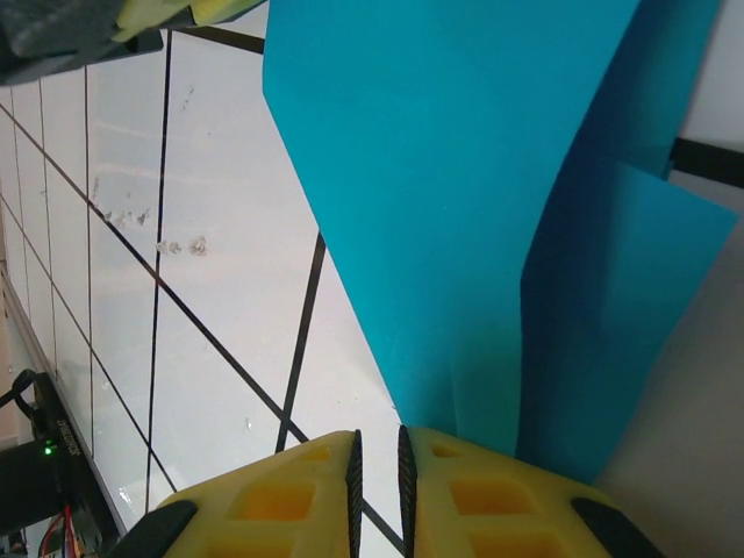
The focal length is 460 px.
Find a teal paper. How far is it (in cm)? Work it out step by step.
Position in the image: (626, 247)
Edge pixels: (522, 287), (659, 351)
Size in pixels = √((659 - 522)² + (351 - 287)²) = 151 px
Physical size ≈ 2.2 cm
Depth = focal length · physical size / size in pixels = 460 · 2.2 / 151 = 6.7 cm
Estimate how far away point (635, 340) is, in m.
0.068
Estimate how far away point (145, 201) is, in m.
0.197
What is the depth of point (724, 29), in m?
0.056
